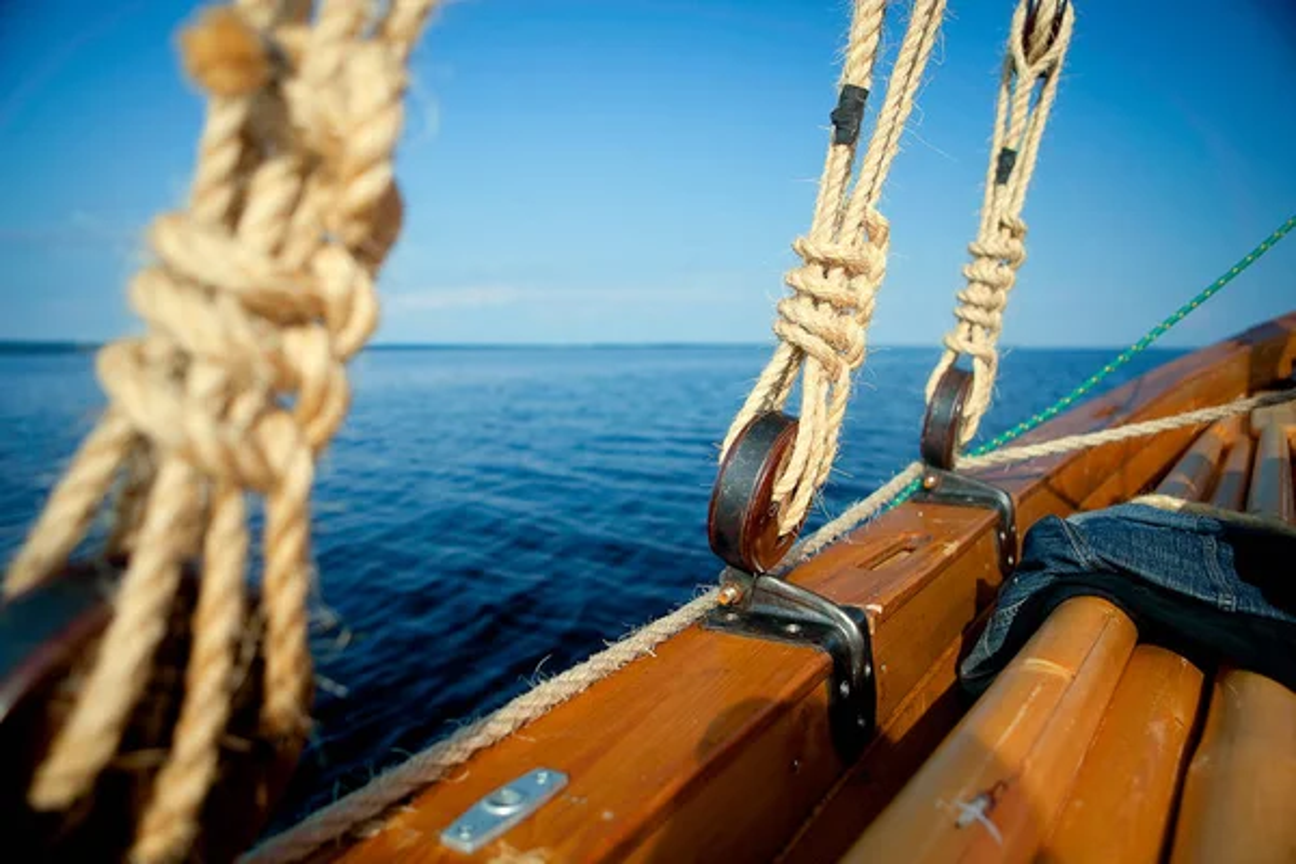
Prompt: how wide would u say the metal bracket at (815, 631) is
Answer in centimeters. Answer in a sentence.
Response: Edge to edge, the metal bracket at (815, 631) spans 6.3 cm.

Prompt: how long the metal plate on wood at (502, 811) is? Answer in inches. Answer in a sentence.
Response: At its longest, the metal plate on wood at (502, 811) measures roughly 3.3 in.

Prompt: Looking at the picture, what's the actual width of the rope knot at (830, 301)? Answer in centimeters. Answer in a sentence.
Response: From the image, the width of the rope knot at (830, 301) is estimated at 10.2 cm.

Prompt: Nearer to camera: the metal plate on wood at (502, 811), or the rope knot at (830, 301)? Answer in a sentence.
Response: For the metal plate on wood at (502, 811) versus the rope knot at (830, 301), closer to the camera is the metal plate on wood.

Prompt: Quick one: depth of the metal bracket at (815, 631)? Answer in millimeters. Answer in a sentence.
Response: The range from the camera to the metal bracket at (815, 631) is 669 mm.

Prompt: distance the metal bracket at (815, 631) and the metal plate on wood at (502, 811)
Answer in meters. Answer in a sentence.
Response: The distance of the metal bracket at (815, 631) from the metal plate on wood at (502, 811) is about 0.321 m.

